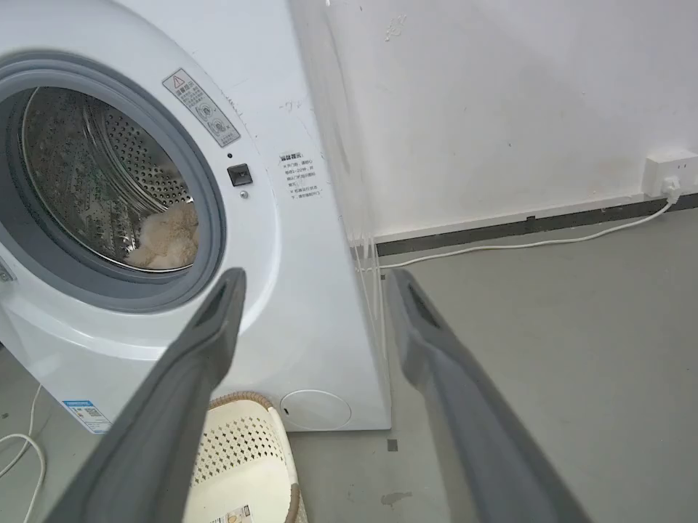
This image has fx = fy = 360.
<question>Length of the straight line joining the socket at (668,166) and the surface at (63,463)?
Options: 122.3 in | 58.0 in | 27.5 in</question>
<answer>58.0 in</answer>
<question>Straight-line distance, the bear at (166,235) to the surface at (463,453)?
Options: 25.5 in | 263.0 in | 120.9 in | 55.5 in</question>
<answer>25.5 in</answer>
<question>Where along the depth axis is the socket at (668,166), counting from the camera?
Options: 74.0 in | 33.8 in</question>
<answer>33.8 in</answer>
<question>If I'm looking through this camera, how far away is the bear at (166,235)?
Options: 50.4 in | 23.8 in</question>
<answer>23.8 in</answer>
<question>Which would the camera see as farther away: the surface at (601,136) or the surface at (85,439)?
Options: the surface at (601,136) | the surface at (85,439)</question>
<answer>the surface at (601,136)</answer>
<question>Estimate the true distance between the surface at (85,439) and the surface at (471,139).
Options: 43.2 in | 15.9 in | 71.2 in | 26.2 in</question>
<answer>43.2 in</answer>
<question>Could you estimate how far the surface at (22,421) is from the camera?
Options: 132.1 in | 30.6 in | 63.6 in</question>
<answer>30.6 in</answer>
